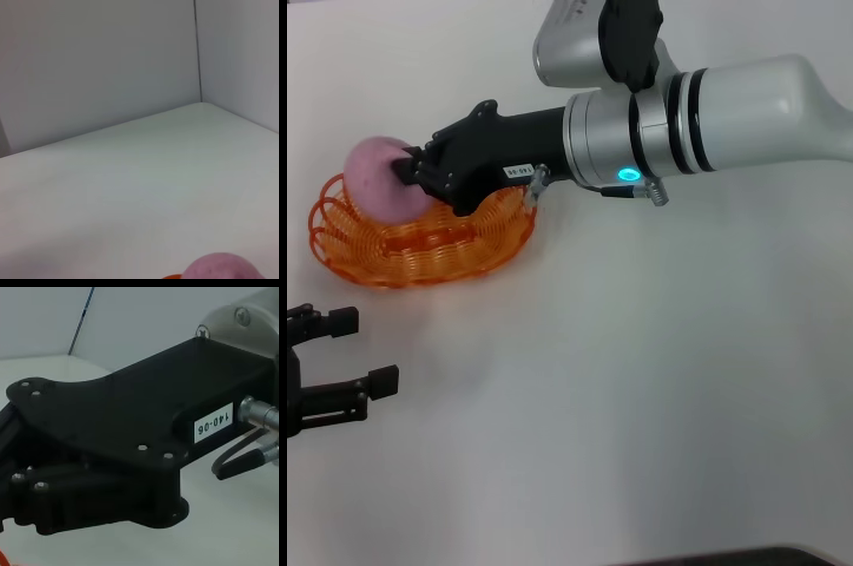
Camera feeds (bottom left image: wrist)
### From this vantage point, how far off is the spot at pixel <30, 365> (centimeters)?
It's 80.1 centimeters away.

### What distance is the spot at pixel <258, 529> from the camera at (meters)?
The depth is 0.605 meters.

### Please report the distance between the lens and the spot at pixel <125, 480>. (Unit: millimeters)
About 230 millimeters.

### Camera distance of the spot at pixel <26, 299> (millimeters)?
About 770 millimeters from the camera.

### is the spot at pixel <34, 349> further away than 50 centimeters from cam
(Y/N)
Y

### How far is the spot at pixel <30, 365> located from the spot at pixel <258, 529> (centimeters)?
Estimated: 32.8 centimeters.

